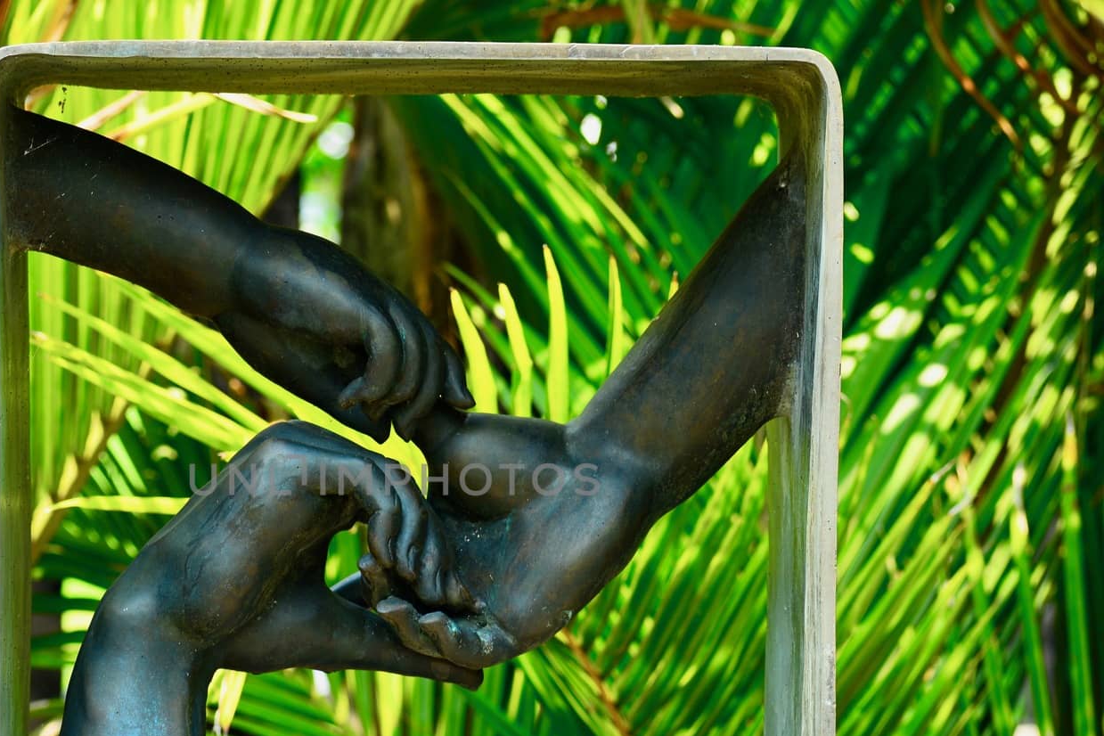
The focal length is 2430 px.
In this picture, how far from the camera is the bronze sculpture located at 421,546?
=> Its depth is about 1.53 meters.
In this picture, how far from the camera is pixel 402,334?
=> Its depth is about 1.56 meters.
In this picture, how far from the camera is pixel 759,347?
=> Its depth is about 1.57 meters.
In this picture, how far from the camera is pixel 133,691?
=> Its depth is about 1.54 meters.
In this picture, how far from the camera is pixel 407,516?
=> Its depth is about 1.52 meters.
